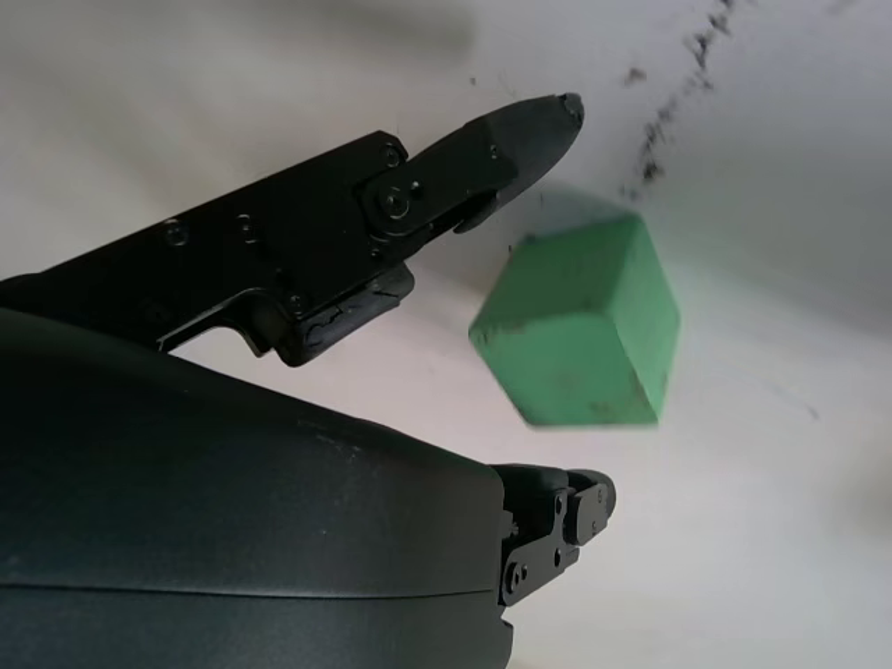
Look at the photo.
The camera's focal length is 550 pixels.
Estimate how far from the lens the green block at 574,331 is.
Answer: It's 15.4 cm away.
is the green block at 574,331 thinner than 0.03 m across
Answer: No
